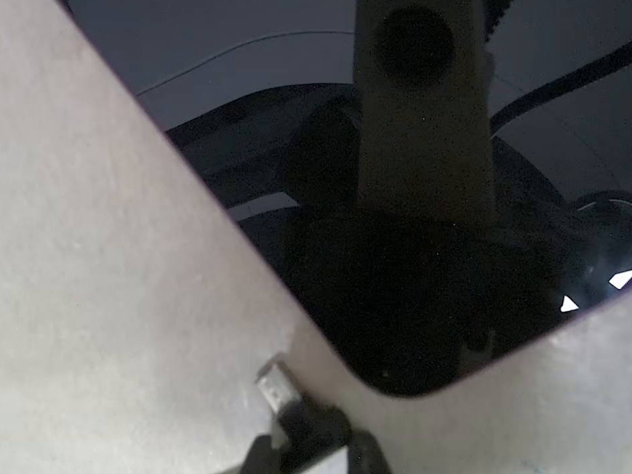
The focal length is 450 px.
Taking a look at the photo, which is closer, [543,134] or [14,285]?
[543,134]

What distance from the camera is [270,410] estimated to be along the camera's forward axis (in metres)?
0.104

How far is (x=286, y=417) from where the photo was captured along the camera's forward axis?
0.327ft

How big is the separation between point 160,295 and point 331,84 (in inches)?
2.30

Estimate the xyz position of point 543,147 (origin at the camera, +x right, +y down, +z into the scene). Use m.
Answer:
(0.034, -0.013, 0.067)

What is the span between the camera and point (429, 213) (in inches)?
2.93

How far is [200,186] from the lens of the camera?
8.9 cm

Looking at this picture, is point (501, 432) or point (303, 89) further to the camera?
point (501, 432)

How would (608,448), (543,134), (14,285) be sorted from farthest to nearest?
(14,285) → (608,448) → (543,134)

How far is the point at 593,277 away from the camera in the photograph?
0.072 m

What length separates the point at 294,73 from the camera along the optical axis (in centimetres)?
7.1

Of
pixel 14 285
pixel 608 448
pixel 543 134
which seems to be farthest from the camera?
pixel 14 285

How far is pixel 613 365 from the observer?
0.082 metres

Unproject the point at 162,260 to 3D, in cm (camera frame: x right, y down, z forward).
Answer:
(-3.3, 0.4, 9.7)

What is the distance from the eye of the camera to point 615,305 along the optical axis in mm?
79

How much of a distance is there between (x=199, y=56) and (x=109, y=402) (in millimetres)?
84

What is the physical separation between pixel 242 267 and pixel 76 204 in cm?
3.9

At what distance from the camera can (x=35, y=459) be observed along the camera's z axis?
0.421ft

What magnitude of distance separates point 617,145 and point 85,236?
102 millimetres

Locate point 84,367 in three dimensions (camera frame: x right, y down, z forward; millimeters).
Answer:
(-57, 30, 112)

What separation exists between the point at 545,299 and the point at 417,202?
2.6 centimetres

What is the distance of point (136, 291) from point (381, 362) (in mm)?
56
